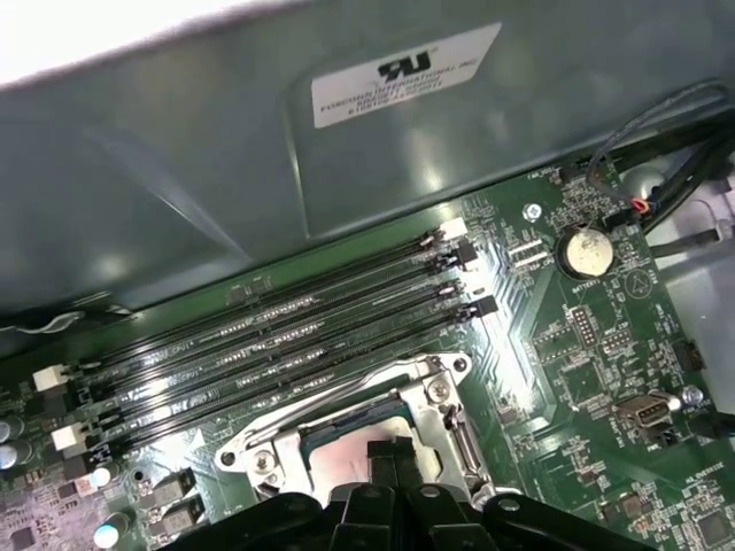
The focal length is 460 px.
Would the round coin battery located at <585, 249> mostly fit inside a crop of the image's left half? No.
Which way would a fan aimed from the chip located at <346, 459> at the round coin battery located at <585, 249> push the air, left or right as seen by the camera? Right.
